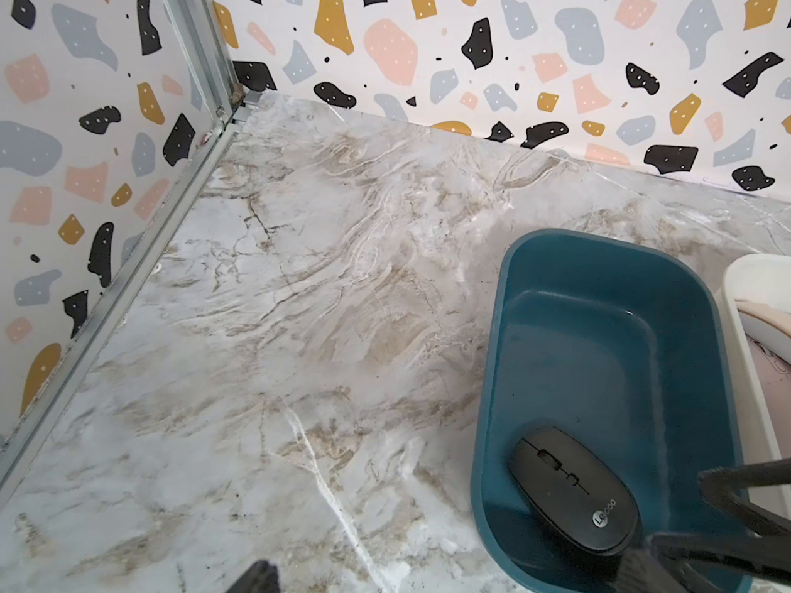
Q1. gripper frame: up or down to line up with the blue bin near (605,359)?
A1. Move the gripper down.

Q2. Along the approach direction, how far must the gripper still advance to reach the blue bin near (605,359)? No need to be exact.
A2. About 25 cm, forward only.

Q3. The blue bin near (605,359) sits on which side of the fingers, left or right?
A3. Right, judging by the image.

